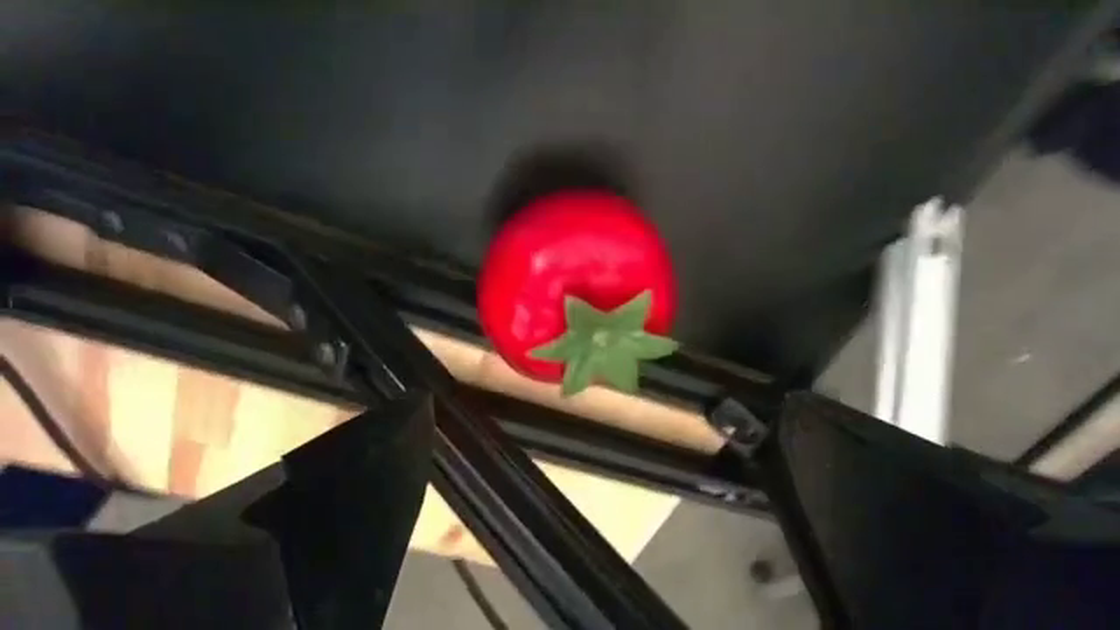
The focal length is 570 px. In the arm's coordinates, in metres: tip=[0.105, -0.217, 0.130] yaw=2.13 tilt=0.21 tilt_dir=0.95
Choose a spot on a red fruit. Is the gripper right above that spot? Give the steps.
Red fruit: at (578, 282)
Spot straight below the gripper: (573, 240)
Error right in the image: about 0.001 m
Error up in the image: about -0.012 m
Image right, in the arm's axes = (cos(yaw), sin(yaw)) = (cos(2.13), sin(2.13)) = (-0.531, 0.848)
Image up, in the arm's axes = (-sin(yaw), cos(yaw)) = (-0.848, -0.531)
Move = error right * image right + error up * image up = 0.001 * (-0.531, 0.848) + (-0.012) * (-0.848, -0.531) = (0.010, 0.007) m
Goal = tip + move = (0.105, -0.217) + (0.010, 0.007) = (0.115, -0.210) m
Length of the move = sqrt(0.010^2 + 0.007^2) = 0.012 m
Lined up (within 0.02 m)? 0.012 < 0.02, so yes
